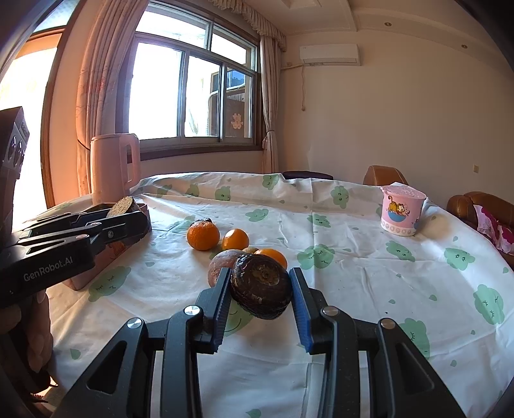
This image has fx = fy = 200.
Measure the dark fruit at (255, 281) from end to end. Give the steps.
Real size ≈ 3.8 cm
Edge pixels: (232, 266), (289, 304)
Apparent size = √((289 - 232)² + (304 - 266)²) = 69 px
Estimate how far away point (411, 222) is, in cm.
29.9
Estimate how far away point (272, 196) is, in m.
0.47
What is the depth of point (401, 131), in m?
1.73
